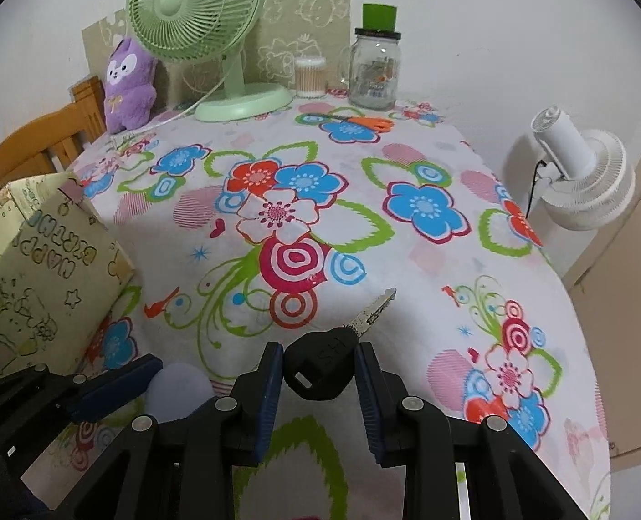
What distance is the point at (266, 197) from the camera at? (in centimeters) Roughly 24.1 cm.
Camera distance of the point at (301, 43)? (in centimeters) About 42.5 cm.
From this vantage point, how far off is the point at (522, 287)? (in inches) 7.0 in.
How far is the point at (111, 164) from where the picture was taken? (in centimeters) Maybe 32.1 cm.
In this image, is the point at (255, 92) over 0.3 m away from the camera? yes
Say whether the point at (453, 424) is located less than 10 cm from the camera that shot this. yes
